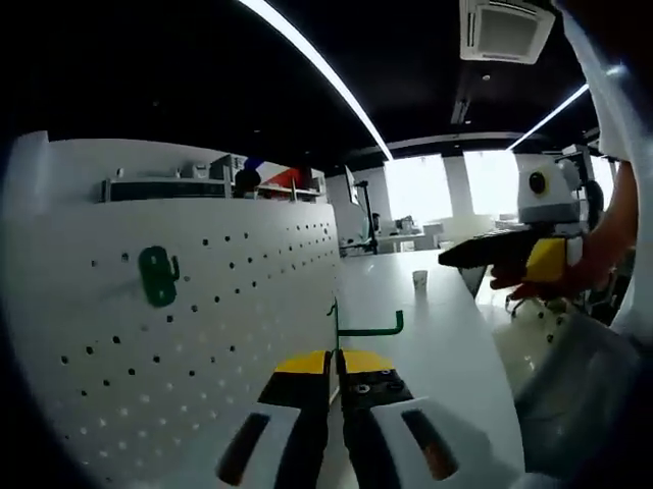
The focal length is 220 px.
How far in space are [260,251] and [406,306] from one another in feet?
2.204

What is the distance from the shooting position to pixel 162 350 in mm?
112

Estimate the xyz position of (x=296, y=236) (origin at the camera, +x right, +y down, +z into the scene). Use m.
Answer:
(-0.047, -0.017, 0.298)

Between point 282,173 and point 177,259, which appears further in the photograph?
point 282,173

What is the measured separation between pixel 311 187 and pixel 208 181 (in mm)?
2670

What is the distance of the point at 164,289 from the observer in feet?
0.406

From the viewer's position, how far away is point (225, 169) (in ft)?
7.766

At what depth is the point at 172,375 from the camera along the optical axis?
11.4 centimetres

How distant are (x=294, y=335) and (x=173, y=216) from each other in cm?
21.1

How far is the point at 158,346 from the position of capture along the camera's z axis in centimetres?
11.0

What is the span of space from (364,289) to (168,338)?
3.169 feet

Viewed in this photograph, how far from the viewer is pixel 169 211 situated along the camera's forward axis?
132mm

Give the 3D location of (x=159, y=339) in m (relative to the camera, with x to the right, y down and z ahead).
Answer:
(-0.126, 0.067, 0.112)

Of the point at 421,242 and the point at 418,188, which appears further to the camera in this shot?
the point at 418,188

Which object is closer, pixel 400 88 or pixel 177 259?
pixel 177 259

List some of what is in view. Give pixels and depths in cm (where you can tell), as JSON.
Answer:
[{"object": "hook assembly", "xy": [368, 332]}, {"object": "mounting plate", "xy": [204, 335], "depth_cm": 15.2}]

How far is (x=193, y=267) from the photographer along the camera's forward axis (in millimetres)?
151

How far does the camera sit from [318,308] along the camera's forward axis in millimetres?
342
